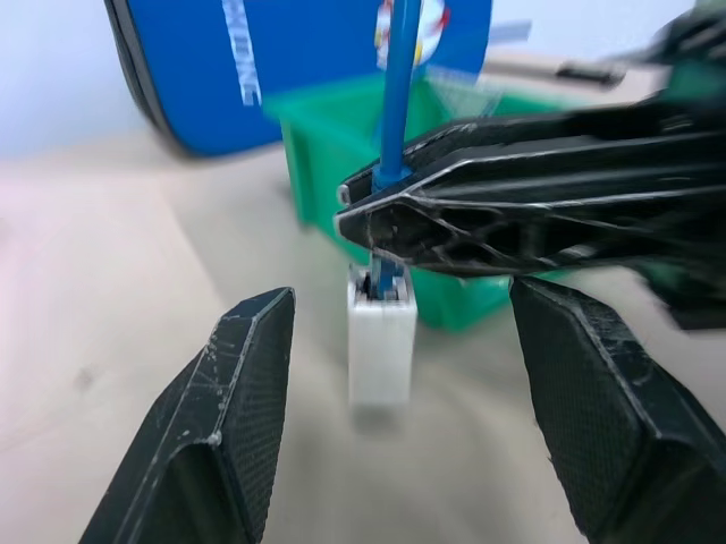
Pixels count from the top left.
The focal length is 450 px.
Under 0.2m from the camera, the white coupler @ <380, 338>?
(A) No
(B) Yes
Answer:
B
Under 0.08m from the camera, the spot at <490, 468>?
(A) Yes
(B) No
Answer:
B
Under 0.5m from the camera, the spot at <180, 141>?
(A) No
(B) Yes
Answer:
B
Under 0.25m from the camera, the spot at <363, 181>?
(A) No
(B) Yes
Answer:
B
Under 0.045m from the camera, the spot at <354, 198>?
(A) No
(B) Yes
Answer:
A
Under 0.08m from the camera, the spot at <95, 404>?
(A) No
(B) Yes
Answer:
A
